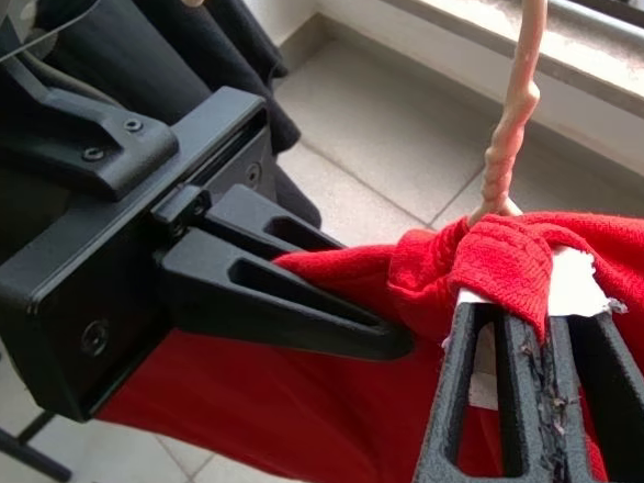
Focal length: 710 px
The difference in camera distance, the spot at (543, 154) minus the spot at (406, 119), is -8.4 in.
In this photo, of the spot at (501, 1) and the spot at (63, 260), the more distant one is the spot at (501, 1).
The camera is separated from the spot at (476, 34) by 45.4 in.
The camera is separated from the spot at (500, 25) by 43.5 in.
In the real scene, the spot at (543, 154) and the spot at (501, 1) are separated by 11.6 in, point to point.
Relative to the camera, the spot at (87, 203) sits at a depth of 8.4 in.
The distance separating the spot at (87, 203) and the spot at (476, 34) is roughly 41.1 in.
